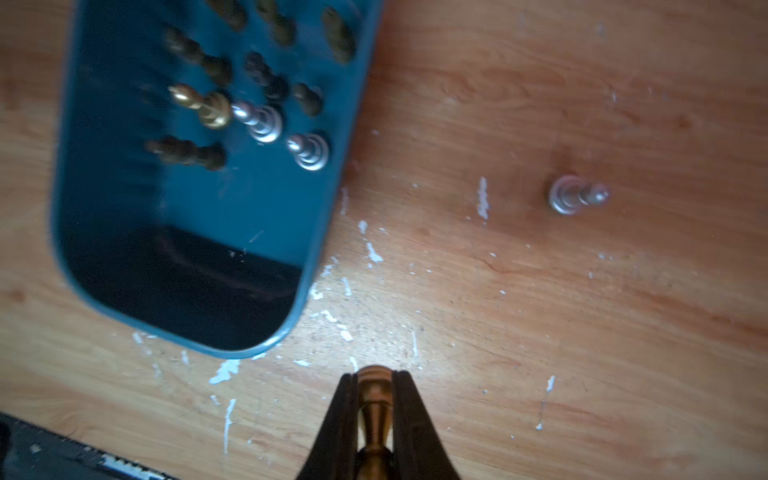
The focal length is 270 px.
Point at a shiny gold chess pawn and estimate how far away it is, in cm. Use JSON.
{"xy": [212, 105], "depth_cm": 19.6}
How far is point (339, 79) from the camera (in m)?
0.199
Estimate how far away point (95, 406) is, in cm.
25.1
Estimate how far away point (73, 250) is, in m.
0.166
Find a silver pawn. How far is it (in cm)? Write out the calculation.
Pixel: (572, 194)
Opposite edges: (550, 189), (600, 204)
Size in pixels = sqrt((600 - 550)^2 + (204 - 189)^2) = 52 px
True size ≈ 3.2 cm
Depth = focal length * true size / size in pixels = 270 * 3.2 / 52 = 16.6 cm
